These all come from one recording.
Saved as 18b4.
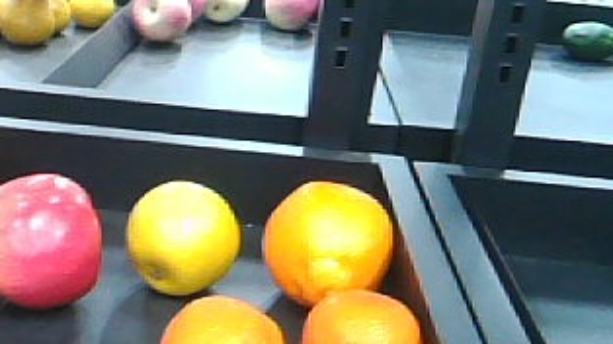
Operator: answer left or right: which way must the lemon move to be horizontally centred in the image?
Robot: right
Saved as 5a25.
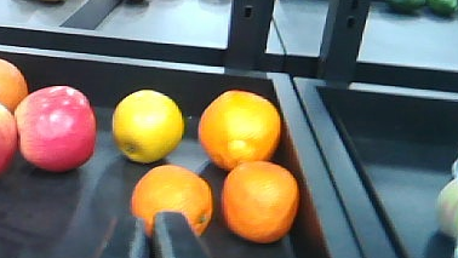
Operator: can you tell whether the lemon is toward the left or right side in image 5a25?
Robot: left
